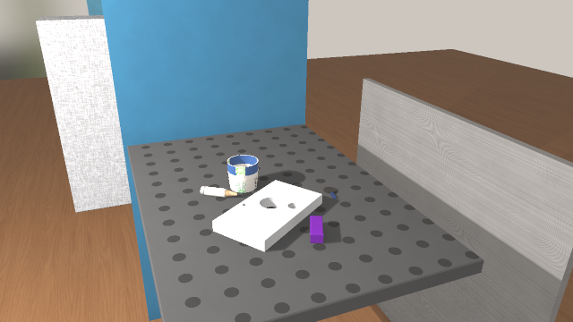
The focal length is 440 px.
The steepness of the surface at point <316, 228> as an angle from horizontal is 0°.
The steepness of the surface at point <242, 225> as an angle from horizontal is 0°.
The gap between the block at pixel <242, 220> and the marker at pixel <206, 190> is 3.5 cm.
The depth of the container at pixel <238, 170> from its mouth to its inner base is 5.8 cm.
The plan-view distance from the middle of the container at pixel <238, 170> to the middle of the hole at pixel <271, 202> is 13.3 cm.
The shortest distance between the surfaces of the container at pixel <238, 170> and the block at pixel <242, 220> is 3.4 cm.
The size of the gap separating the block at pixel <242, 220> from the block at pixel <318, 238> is 2.0 cm.
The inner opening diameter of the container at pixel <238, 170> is 6.5 cm.
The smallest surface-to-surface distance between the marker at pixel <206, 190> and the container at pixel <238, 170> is 1.9 cm.
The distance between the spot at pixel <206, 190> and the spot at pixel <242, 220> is 16.3 cm.
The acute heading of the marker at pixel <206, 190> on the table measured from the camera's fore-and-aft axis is 78°.
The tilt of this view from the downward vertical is 66°.
